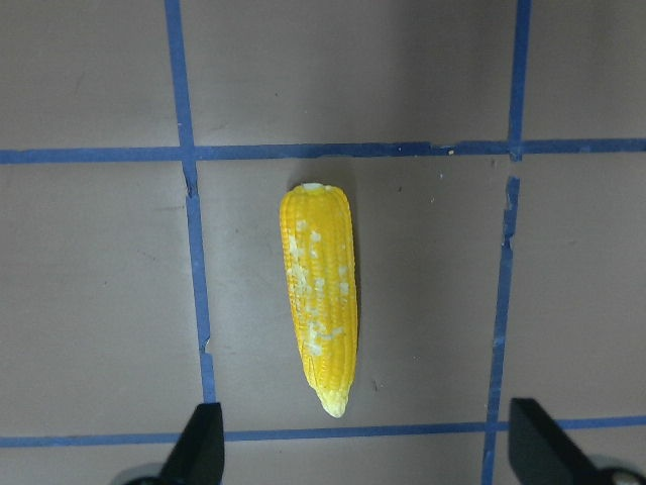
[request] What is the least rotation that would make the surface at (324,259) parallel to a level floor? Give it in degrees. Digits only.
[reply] 8
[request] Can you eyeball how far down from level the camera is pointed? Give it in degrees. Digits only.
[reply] 74
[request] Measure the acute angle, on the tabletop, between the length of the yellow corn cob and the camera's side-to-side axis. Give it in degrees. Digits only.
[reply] 85
